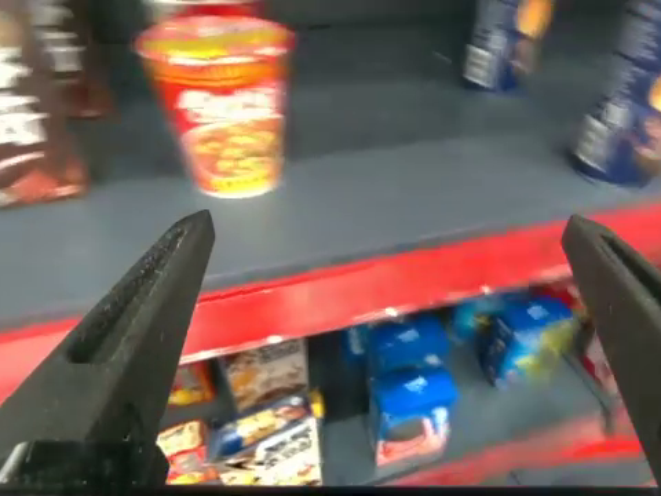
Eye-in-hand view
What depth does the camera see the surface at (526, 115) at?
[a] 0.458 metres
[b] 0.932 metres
[a] 0.458 metres
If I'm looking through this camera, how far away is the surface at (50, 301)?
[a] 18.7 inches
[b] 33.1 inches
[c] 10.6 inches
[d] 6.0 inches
[c] 10.6 inches
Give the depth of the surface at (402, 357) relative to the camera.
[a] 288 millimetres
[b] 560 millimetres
[b] 560 millimetres
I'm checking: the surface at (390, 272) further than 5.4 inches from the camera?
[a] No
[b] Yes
[b] Yes
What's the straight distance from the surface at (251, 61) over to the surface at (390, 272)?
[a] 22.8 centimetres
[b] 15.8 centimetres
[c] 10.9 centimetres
[b] 15.8 centimetres
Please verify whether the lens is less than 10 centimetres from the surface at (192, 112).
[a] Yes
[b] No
[b] No
